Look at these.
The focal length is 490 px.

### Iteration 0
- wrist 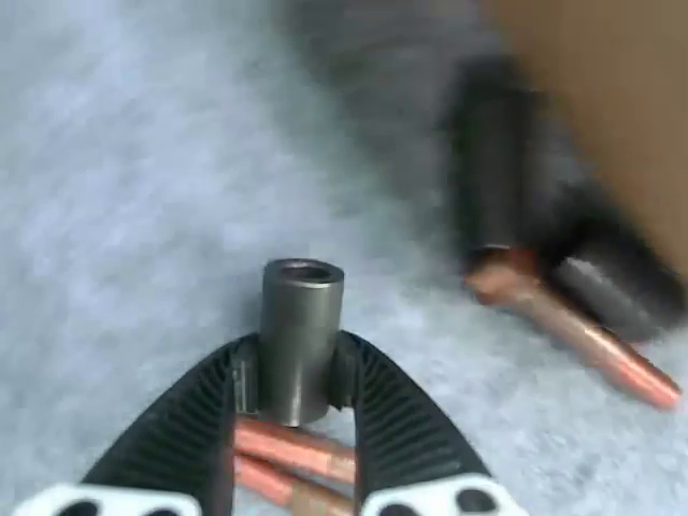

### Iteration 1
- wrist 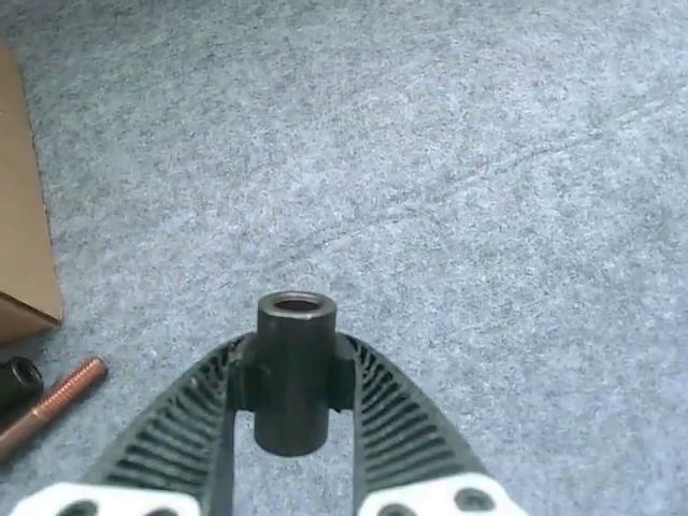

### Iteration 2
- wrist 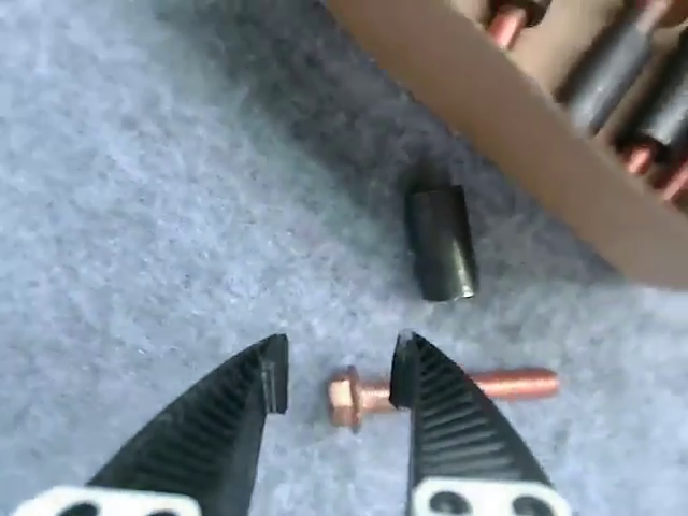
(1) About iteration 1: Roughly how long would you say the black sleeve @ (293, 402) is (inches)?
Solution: That's around 1.5 inches.
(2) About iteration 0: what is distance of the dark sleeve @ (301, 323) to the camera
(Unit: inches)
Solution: Depth: 4.3 inches.
